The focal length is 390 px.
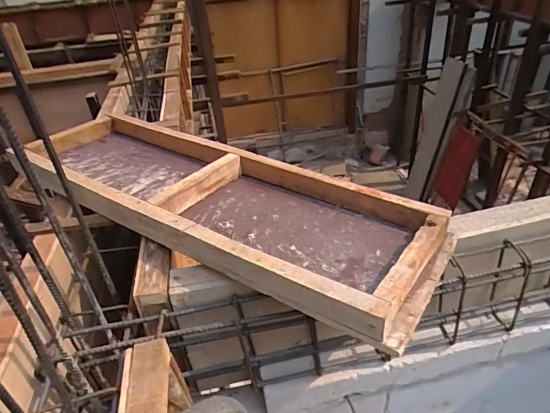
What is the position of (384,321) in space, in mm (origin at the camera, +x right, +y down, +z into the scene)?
(170, 178, 611)

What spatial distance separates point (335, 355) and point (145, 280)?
0.490m

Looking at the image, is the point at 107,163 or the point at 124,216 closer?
the point at 124,216

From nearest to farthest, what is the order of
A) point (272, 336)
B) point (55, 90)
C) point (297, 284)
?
point (297, 284) → point (272, 336) → point (55, 90)

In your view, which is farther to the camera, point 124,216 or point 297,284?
point 124,216

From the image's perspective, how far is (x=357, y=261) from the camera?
805 millimetres

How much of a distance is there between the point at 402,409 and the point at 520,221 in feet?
1.914

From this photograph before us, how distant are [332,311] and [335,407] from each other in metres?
0.473

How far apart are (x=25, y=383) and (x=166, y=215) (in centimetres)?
40.5

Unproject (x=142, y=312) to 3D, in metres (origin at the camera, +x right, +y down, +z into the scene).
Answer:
(-0.275, 0.221, 0.822)

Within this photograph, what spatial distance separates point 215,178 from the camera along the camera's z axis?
1042 millimetres

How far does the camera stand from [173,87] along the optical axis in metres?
1.958

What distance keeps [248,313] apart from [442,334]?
0.511 meters

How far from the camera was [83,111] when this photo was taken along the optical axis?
2.169 meters

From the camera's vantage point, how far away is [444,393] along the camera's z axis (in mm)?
1080

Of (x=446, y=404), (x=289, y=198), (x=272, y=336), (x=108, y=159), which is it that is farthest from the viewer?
(x=108, y=159)

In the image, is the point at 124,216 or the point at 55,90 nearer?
the point at 124,216

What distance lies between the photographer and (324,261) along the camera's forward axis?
2.637 feet

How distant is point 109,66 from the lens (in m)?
2.309

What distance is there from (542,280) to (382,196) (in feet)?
1.687

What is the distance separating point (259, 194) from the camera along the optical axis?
102.2 centimetres

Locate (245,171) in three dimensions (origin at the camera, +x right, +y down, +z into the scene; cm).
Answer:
(-8.1, -9.6, 109.8)

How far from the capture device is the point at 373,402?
1025 mm
